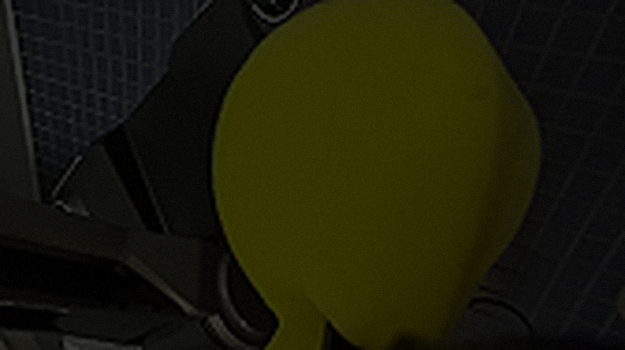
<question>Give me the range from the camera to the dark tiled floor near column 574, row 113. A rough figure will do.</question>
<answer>0.49 metres</answer>
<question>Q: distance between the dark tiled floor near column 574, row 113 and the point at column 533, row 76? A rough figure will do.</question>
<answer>0.08 metres</answer>
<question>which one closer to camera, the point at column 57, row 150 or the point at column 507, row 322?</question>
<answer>the point at column 507, row 322</answer>
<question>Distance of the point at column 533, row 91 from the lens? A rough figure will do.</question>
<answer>0.50 metres</answer>
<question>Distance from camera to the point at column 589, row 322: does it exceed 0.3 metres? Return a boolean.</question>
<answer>true</answer>
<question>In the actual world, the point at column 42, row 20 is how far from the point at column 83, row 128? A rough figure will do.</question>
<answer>0.29 metres</answer>
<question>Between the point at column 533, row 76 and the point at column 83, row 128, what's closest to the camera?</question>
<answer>the point at column 533, row 76</answer>
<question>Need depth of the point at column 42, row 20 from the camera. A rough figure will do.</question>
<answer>0.85 metres</answer>
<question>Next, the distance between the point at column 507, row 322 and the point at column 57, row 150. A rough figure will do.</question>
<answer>1.27 metres</answer>
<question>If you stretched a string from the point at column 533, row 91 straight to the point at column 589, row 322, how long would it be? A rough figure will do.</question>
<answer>0.42 metres</answer>
